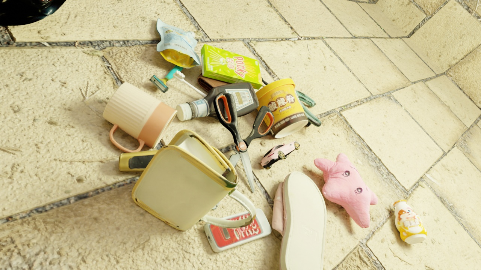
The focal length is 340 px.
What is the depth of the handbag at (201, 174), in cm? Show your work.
Opposite edges: (153, 156), (250, 223)
Actual size ≈ 18.7 cm
Apparent size = sqrt((250 - 153)^2 + (223 - 156)^2) = 118 px
Distance = focal length * actual size / apparent size = 340 * 18.7 / 118 = 53.9 cm
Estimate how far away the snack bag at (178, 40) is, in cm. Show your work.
Opposite edges: (157, 19), (200, 64)
Actual size ≈ 15.5 cm
Apparent size = sqrt((200 - 157)^2 + (64 - 19)^2) = 62 px
Distance = focal length * actual size / apparent size = 340 * 15.5 / 62 = 85.0 cm
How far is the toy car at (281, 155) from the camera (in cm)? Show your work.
Opposite edges: (260, 164), (296, 141)
Actual size ≈ 9.9 cm
Apparent size = sqrt((296 - 260)^2 + (164 - 141)^2) = 43 px
Distance = focal length * actual size / apparent size = 340 * 9.9 / 43 = 78.3 cm
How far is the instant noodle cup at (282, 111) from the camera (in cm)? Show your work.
Opposite edges: (271, 82), (290, 134)
Actual size ≈ 13.8 cm
Apparent size = sqrt((290 - 271)^2 + (134 - 82)^2) = 55 px
Distance = focal length * actual size / apparent size = 340 * 13.8 / 55 = 85.3 cm
